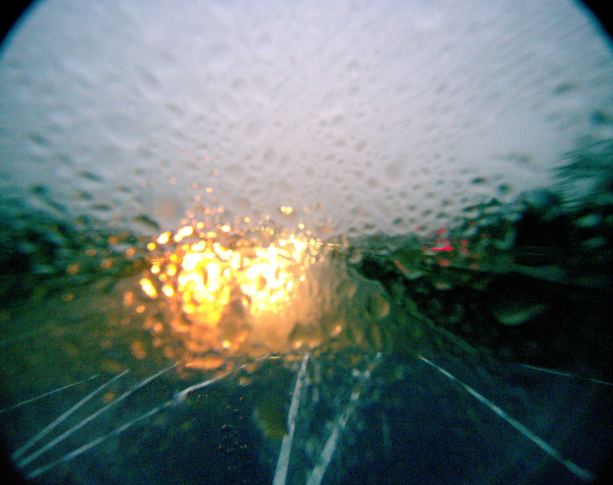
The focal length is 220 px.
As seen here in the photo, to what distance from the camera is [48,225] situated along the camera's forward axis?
111 ft

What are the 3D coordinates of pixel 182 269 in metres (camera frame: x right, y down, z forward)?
(-9.01, 1.79, 15.49)

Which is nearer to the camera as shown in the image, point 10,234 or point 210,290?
point 210,290

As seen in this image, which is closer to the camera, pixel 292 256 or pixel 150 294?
pixel 292 256

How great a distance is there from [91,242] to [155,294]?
75.6 m

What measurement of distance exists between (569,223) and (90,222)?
101 meters

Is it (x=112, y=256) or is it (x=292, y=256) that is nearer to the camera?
(x=292, y=256)

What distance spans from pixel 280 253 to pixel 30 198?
139 ft

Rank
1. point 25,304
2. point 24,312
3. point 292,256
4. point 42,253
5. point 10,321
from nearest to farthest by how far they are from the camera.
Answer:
point 292,256 → point 10,321 → point 24,312 → point 25,304 → point 42,253

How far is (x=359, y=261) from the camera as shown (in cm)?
1626

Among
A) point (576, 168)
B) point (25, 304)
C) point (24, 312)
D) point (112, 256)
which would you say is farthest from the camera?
point (112, 256)

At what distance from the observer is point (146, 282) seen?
10366mm

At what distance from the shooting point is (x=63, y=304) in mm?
6769

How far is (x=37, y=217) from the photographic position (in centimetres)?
3141

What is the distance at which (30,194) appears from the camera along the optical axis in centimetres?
3240

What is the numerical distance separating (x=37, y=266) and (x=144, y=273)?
76.9 ft

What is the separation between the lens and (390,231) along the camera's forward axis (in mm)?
49070

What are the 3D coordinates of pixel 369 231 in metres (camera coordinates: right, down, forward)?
(14.56, -3.05, 50.32)

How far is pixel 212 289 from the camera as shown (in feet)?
27.1

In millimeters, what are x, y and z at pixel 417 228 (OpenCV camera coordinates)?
(27670, -4224, 54430)

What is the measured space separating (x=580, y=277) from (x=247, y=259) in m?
25.6

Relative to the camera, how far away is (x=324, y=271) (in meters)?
11.6

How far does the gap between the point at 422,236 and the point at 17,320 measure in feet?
199
